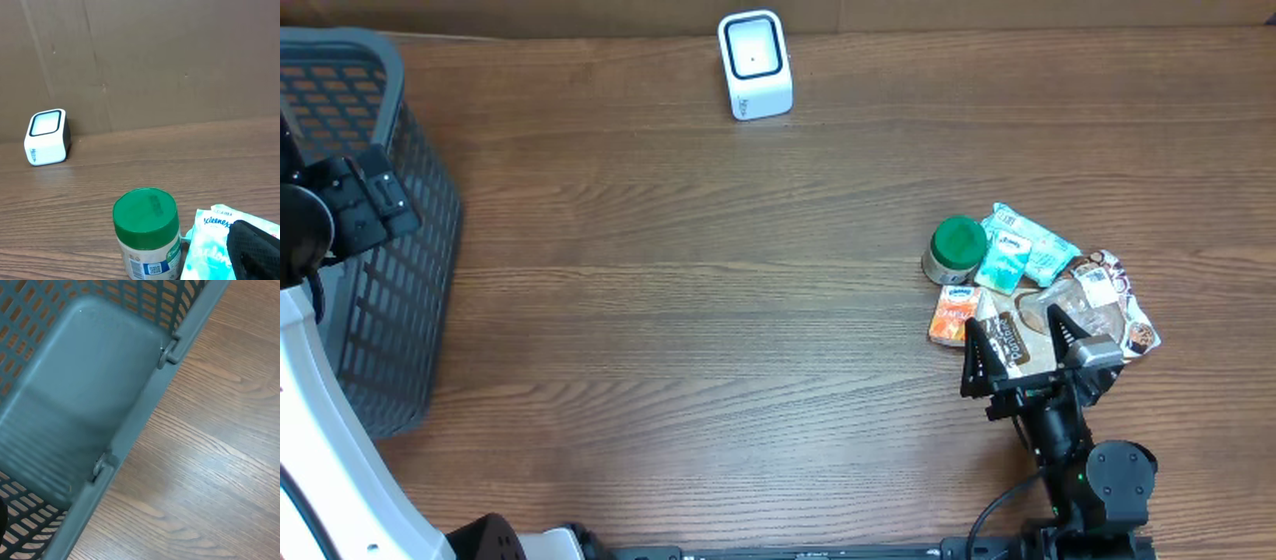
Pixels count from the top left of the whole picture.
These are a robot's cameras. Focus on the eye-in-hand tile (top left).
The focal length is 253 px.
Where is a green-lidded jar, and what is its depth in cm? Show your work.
Pixel: (147, 232)
Endpoints: (117, 239), (179, 230)
Size in pixels = sqrt((179 - 117)^2 + (239 - 230)^2) = 63 px
True size: about 6.0 cm
Depth = focal length * true size / size in pixels = 253 * 6.0 / 63 = 24.1 cm
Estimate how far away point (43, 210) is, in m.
0.417
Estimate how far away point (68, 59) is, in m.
0.605
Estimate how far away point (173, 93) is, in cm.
58.1
